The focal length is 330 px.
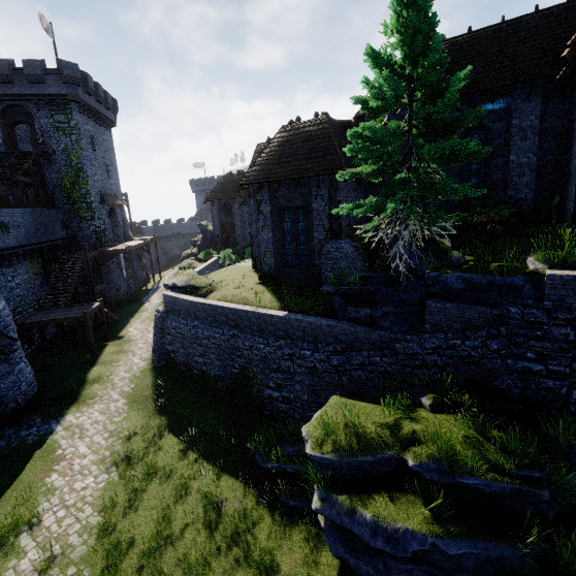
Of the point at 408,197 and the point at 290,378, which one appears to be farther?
the point at 290,378

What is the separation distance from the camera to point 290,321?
548 inches

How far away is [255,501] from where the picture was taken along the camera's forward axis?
11.3 meters

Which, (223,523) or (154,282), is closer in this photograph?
(223,523)

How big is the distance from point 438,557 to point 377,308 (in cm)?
694

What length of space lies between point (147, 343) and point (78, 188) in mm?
19027

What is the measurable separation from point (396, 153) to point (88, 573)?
14.8m

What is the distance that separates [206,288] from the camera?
1970 centimetres

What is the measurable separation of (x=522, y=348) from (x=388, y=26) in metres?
10.0

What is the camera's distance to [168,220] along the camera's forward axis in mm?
76518

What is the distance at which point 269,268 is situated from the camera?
1970 centimetres

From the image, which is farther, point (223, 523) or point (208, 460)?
point (208, 460)

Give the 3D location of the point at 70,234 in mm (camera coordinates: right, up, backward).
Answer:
(-21175, 5282, -32797)

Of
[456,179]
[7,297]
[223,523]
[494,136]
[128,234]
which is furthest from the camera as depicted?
[128,234]

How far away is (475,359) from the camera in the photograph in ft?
31.3

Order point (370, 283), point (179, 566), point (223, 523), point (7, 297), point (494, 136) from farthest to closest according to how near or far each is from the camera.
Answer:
point (7, 297) → point (494, 136) → point (370, 283) → point (223, 523) → point (179, 566)

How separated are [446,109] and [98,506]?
16.6 metres

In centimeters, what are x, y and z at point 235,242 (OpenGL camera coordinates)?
(-662, 597, -4224)

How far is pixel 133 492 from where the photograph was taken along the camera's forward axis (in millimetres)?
12060

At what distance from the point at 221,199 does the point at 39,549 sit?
119ft

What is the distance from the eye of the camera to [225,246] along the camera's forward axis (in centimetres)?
4344

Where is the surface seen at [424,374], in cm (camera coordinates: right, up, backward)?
(438, -273, -1055)

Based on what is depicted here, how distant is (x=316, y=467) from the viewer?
1159 centimetres
